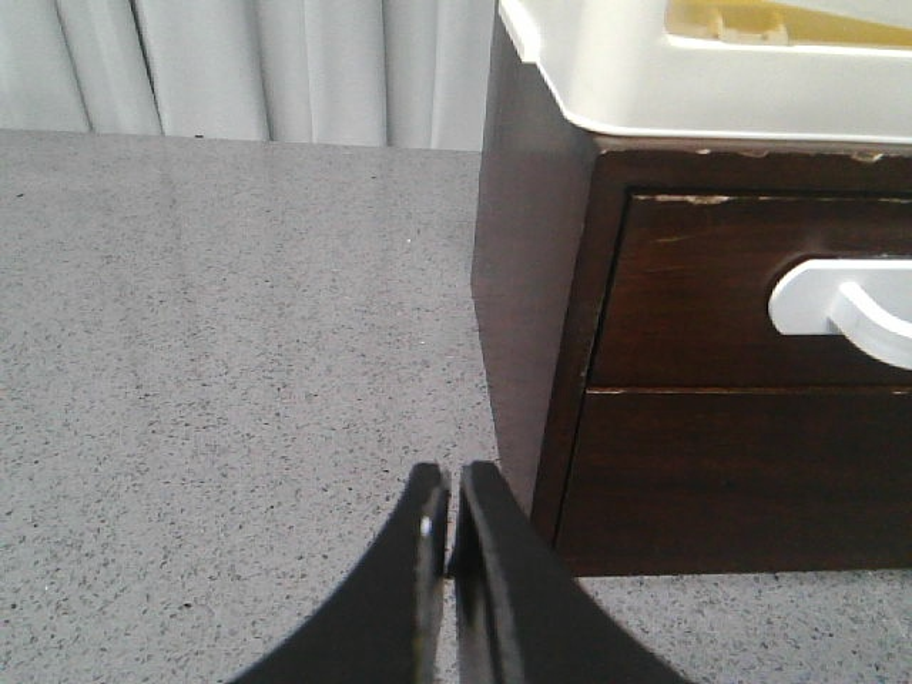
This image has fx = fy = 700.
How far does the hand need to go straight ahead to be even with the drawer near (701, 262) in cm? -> 12.7
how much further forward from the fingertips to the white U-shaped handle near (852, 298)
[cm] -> 12.2
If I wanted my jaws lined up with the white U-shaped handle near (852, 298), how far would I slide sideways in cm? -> right by 13.3
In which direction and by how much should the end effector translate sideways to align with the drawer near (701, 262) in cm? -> right by 8.3
